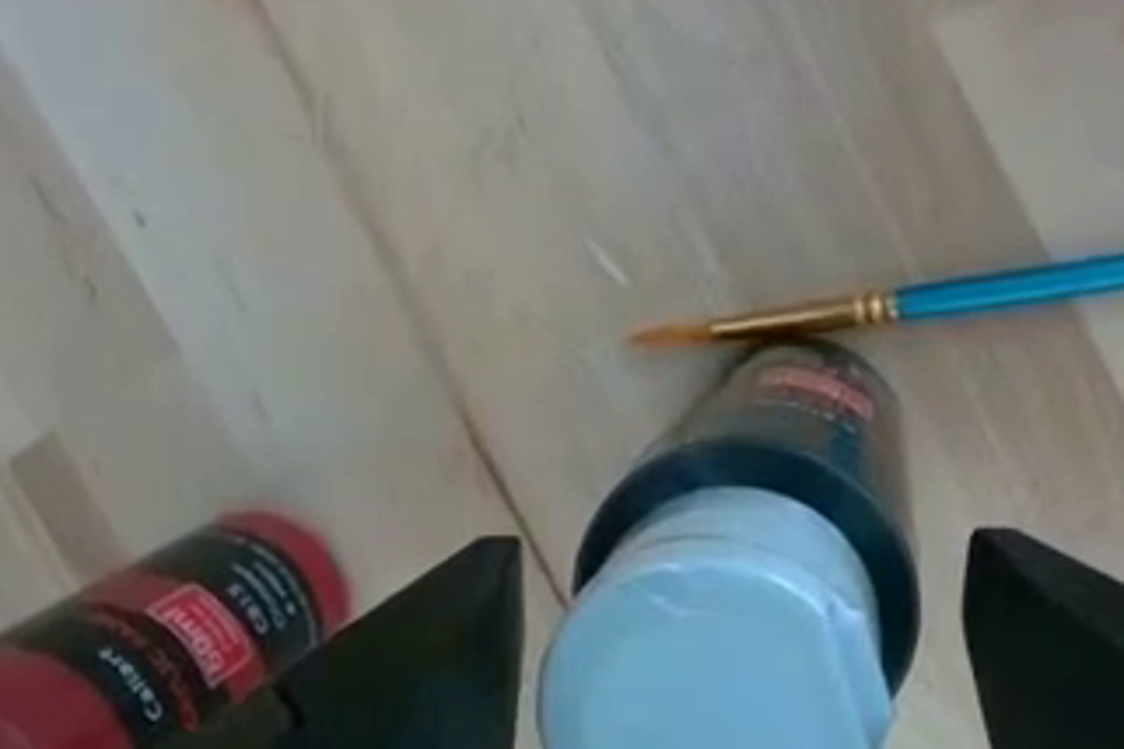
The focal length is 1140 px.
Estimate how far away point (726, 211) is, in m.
0.176
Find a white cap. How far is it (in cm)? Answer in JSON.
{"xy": [716, 694], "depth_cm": 8.4}
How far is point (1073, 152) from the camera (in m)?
0.165
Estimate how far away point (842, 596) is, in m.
0.085
